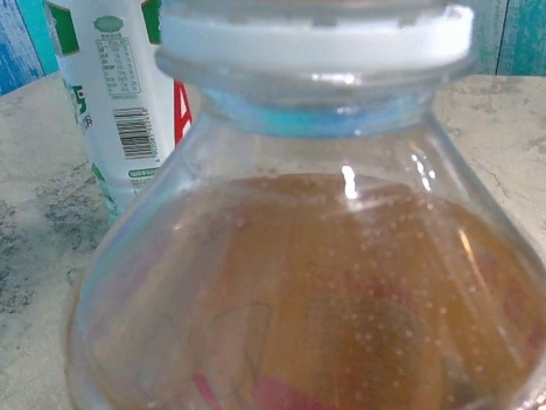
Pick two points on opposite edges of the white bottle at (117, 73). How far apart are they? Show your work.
Physical size ≈ 4.6 cm
Edge pixels: (67, 87), (155, 63)
Apparent size = sqrt((155 - 67)^2 + (87 - 63)^2) = 91 px
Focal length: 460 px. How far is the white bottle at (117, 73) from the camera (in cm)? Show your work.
Depth = focal length * physical size / apparent size = 460 * 4.6 / 91 = 23.3 cm
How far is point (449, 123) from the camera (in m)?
0.446
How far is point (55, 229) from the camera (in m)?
0.329
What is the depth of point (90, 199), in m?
0.362
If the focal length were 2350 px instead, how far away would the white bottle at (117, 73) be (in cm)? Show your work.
Depth = focal length * physical size / apparent size = 2350 * 4.6 / 91 = 118.8 cm
